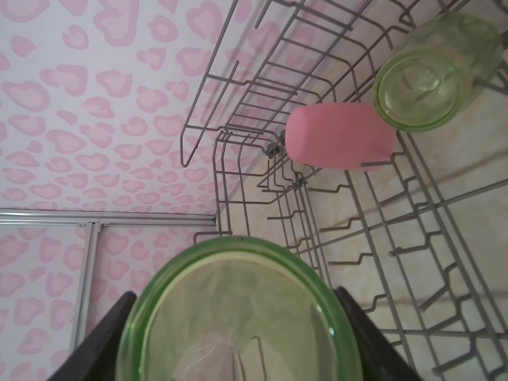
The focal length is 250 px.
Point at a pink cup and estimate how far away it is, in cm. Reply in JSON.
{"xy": [337, 136], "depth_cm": 27.2}
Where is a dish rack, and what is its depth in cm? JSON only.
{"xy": [441, 286], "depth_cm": 27.6}
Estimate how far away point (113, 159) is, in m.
0.62
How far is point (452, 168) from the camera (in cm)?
27.9
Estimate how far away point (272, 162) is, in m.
0.60
